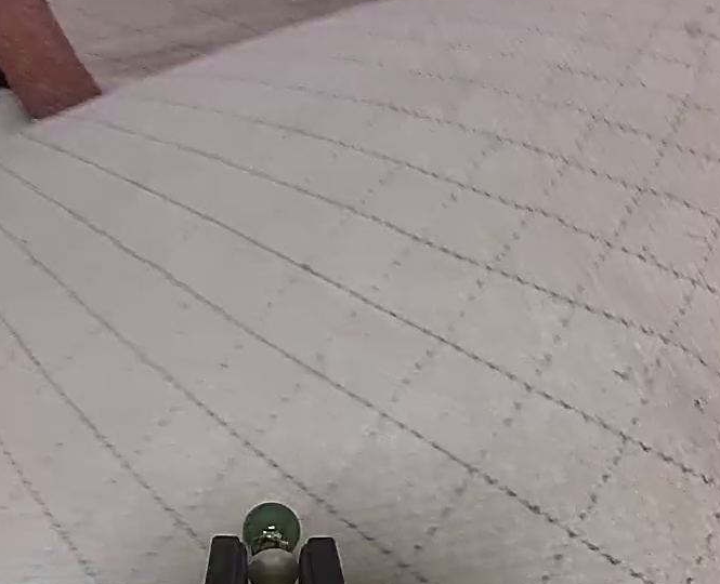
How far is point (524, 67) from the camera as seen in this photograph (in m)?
0.326

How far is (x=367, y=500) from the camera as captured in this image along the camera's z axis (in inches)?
7.30

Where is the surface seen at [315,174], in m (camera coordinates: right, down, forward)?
(-0.020, -0.055, 0.306)

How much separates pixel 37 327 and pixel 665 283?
0.879 ft

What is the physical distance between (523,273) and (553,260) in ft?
0.041

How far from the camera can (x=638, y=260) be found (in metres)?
0.220

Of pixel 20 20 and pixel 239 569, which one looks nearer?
pixel 239 569

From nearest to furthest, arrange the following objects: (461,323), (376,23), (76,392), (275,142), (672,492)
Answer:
(672,492), (461,323), (76,392), (275,142), (376,23)

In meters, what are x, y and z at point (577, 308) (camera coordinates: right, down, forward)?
(0.072, 0.004, 0.213)

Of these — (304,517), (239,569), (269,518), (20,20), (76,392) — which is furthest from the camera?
(20,20)

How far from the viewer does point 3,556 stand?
7.90 inches

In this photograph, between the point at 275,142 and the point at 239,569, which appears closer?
the point at 239,569

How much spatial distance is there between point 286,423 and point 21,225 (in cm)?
25.3

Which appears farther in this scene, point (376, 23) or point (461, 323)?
point (376, 23)

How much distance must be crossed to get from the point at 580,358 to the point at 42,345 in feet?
0.743

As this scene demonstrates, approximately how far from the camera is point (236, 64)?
1.437ft

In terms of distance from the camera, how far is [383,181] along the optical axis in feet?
0.948

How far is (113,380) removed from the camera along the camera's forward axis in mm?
248

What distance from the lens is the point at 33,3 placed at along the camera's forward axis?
1.532 feet

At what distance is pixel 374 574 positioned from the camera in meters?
0.168

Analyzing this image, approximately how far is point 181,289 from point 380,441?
0.122 m

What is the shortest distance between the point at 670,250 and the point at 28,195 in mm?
373

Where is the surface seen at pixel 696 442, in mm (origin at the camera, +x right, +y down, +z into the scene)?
(97, 39, 169)
